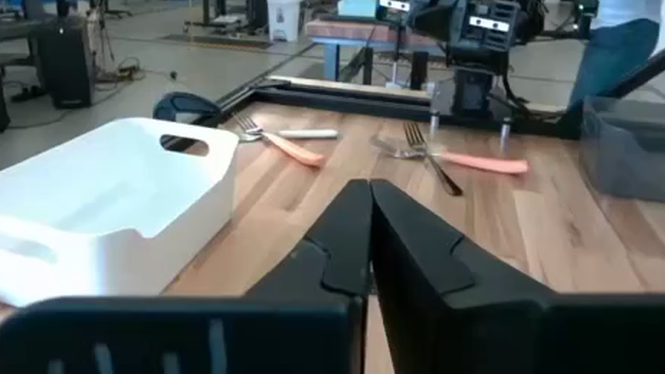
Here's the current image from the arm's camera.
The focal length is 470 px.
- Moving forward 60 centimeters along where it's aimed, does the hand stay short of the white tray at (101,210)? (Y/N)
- N
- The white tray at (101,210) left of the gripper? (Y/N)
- Y
